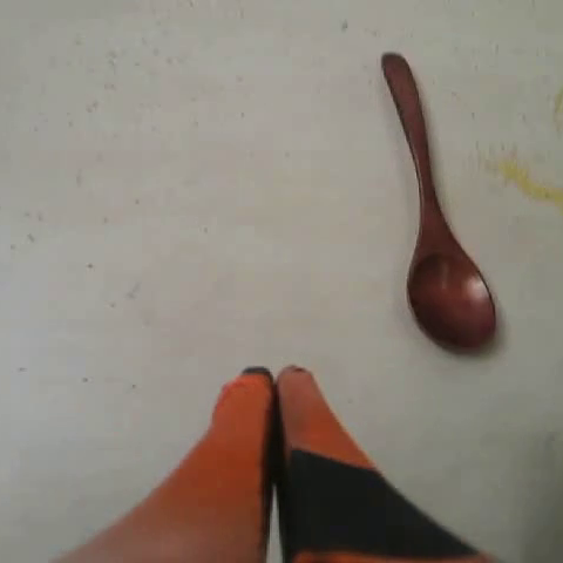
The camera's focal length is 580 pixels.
- Could you tell me how far to the left or right the spoon is from the fingers? Answer in centimetres. Answer in JSON. Use signs: + is right.
- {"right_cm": 8.3}
- How deep is the spoon relative to the fingertips, in the gripper's pointing direction? Answer in centimetres. Answer in JSON.
- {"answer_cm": 15.0}
